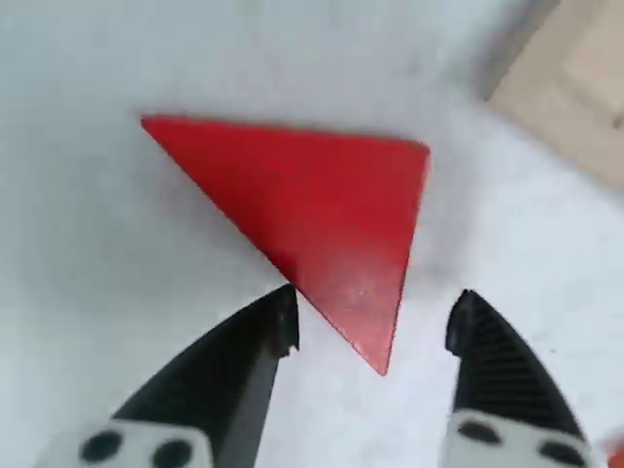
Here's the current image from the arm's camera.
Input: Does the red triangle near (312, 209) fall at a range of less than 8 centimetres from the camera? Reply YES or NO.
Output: NO
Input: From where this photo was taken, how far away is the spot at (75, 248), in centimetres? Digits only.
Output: 13.0
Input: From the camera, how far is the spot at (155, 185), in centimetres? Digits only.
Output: 11.9
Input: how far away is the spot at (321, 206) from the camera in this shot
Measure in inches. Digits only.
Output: 4.4
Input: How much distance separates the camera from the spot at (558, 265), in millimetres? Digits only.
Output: 124
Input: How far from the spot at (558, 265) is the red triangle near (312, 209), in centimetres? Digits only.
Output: 7.1
